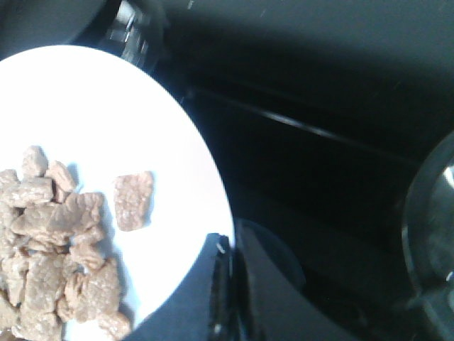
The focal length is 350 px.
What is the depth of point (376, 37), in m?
0.29
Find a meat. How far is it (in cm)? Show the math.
Pixel: (133, 190)
Edges: (133, 175), (133, 229)
Size in pixels = 229 - 175 = 54 px
Real size ≈ 2.2 cm
Depth = focal length · real size / size in pixels = 350 · 2.2 / 54 = 14.3 cm
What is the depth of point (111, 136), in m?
0.14
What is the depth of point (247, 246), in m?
0.10
